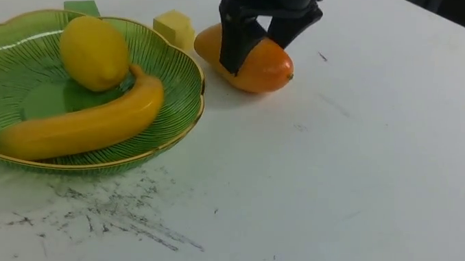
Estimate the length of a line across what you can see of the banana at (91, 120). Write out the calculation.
Actual span ≈ 14.9 cm
Endpoints: (17, 158), (162, 85)
Span in the image = sqrt((162 - 17)^2 + (158 - 85)^2) = 162 px
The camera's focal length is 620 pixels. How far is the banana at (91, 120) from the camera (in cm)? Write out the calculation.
Distance = focal length * actual span / span in the image = 620 * 14.9 / 162 = 57.0 cm
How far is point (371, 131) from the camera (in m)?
0.676
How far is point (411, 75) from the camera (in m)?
0.773
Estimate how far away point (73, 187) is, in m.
0.545
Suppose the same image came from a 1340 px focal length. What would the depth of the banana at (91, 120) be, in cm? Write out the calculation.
Distance = focal length * actual span / span in the image = 1340 * 14.9 / 162 = 123.2 cm
